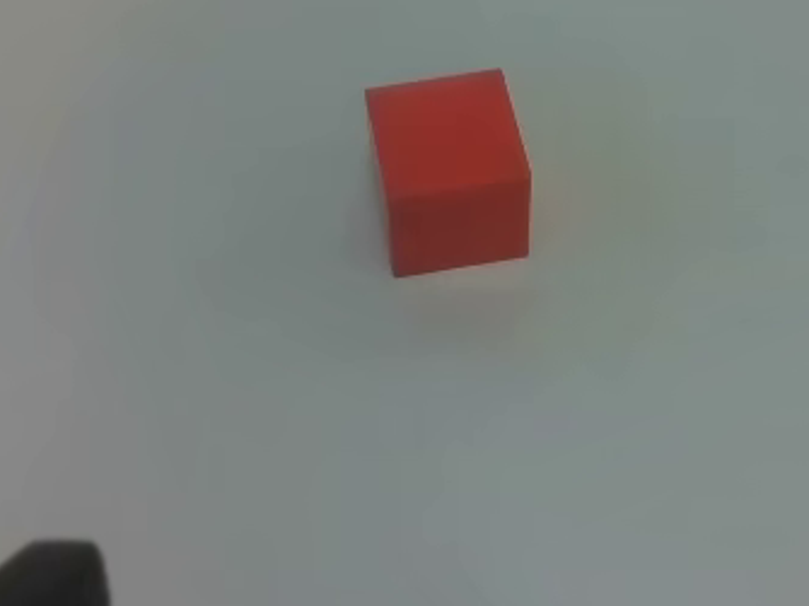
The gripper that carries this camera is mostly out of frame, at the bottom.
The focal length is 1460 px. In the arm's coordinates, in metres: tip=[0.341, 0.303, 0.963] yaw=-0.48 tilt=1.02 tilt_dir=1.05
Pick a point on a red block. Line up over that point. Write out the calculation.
Red block: pixel (445, 131)
Spot straight below the gripper: below the picture
Gap right in the picture ≈ -0.018 m
Gap up in the picture ≈ 0.212 m
Picture right, in the arm's axes = (cos(yaw), sin(yaw)) = (cos(-0.48), sin(-0.48)) = (0.887, -0.462)
Picture up, in the arm's axes = (-sin(yaw), cos(yaw)) = (0.462, 0.887)
Move = gap right × picture right + gap up × picture up = -0.018 × (0.887, -0.462) + 0.212 × (0.462, 0.887) = (0.082, 0.196) m
Target = tip + move = (0.341, 0.303) + (0.082, 0.196) = (0.423, 0.499) m
Length of the move = √(0.082² + 0.196²) = 0.212 m
Lined up before moving (within 0.02 m)? 0.212 ≥ 0.02, so no
